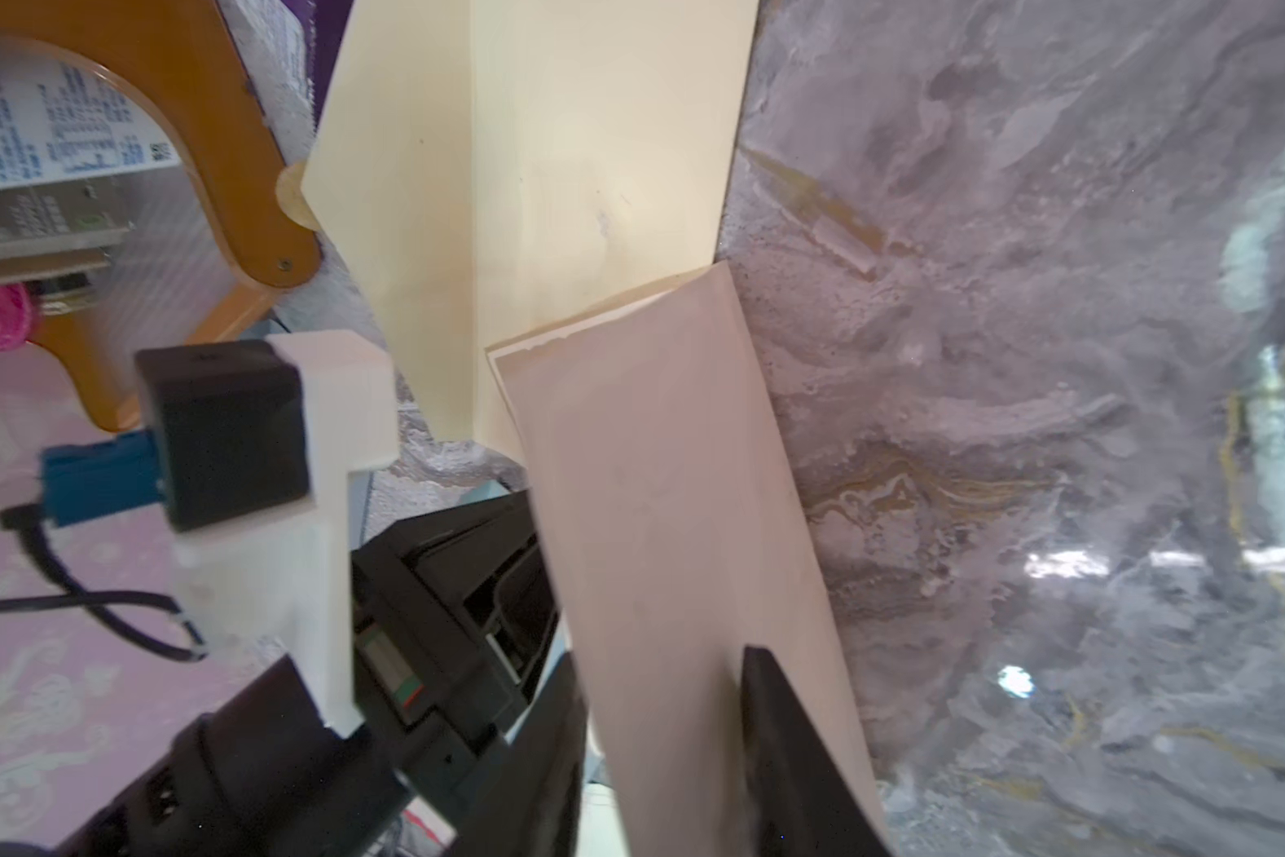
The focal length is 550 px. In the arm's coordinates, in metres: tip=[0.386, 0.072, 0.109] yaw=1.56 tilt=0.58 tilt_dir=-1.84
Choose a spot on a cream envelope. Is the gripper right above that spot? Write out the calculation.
Cream envelope: pixel (596, 101)
Where the gripper would land: (713, 613)
Gap right in the picture ~ -0.084 m
Gap up in the picture ~ 0.099 m
Picture right, in the arm's axes = (cos(yaw), sin(yaw)) = (cos(1.56), sin(1.56)) = (0.011, 1.000)
Picture up, in the arm's axes = (-sin(yaw), cos(yaw)) = (-1.000, 0.011)
Move = gap right * picture right + gap up * picture up = -0.084 * (0.011, 1.000) + 0.099 * (-1.000, 0.011) = (-0.100, -0.083) m
Goal = tip + move = (0.386, 0.072) + (-0.100, -0.083) = (0.286, -0.011) m
Length of the move = sqrt((-0.100)**2 + (-0.083)**2) = 0.130 m
Lined up (within 0.02 m)? 0.130 >= 0.02, so no
